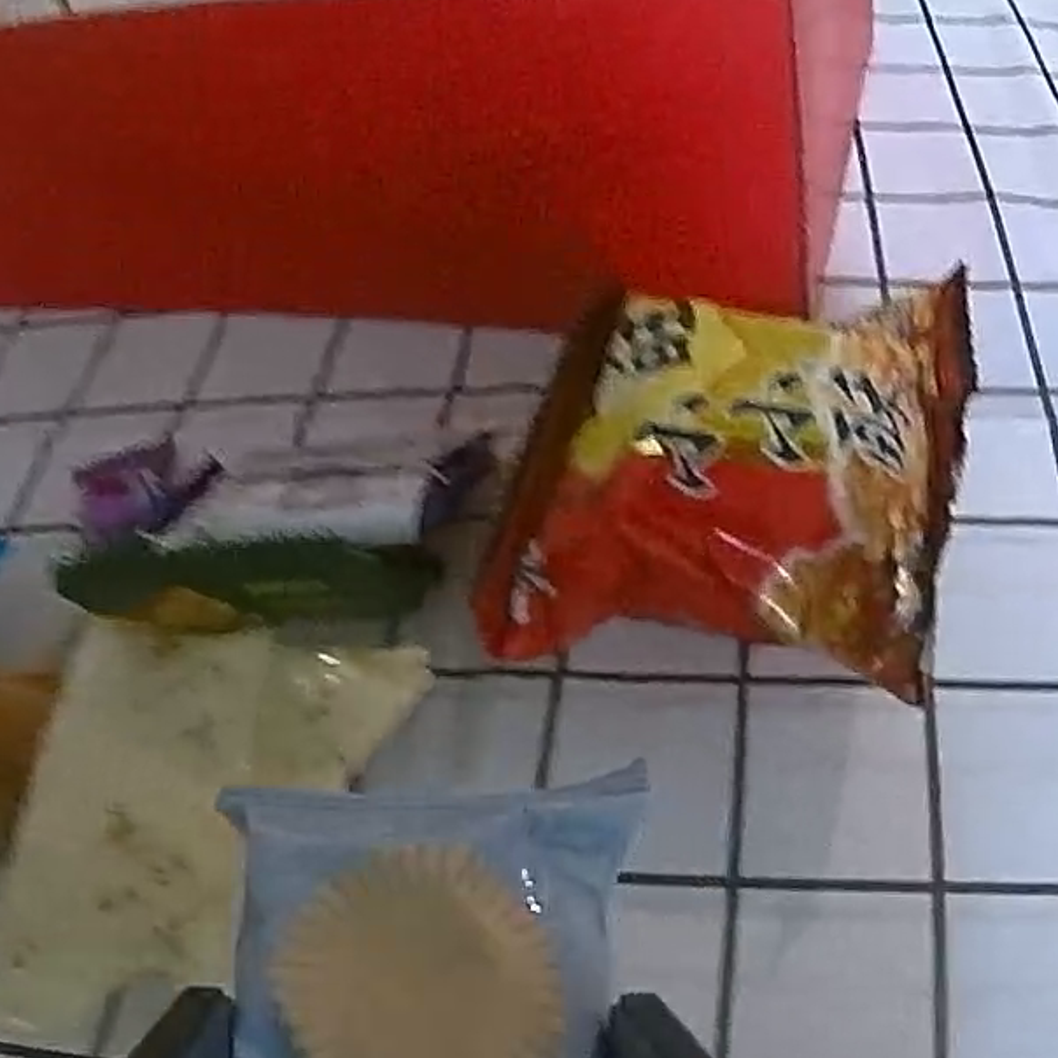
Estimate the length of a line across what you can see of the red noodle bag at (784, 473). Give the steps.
Real size ≈ 8.2 cm
Opposite edges: (527, 449), (954, 489)
Size in pixels = √((954 − 527)² + (489 − 449)²) = 429 px
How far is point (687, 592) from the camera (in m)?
0.241
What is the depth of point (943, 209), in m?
0.345
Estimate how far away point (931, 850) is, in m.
0.226
